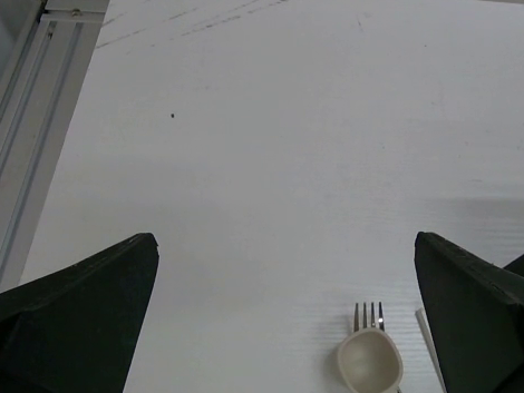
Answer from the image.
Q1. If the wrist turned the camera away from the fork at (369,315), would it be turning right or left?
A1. left

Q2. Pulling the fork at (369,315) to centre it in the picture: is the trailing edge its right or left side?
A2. right

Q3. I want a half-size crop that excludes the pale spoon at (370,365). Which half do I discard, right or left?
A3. right

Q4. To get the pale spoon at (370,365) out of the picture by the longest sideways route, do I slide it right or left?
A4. left

